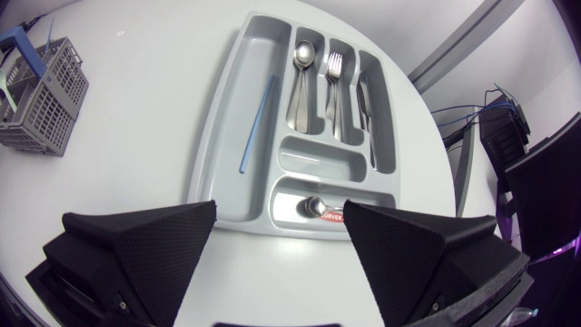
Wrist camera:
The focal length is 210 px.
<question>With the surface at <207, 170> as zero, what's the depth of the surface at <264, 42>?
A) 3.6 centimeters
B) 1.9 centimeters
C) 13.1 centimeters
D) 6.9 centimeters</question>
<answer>C)</answer>
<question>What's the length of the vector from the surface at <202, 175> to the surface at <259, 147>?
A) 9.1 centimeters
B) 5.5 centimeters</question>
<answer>A)</answer>
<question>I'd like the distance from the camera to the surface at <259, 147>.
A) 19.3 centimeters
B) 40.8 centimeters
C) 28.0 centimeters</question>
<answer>C)</answer>
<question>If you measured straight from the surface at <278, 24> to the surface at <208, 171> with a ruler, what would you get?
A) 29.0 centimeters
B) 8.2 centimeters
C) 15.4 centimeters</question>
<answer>A)</answer>
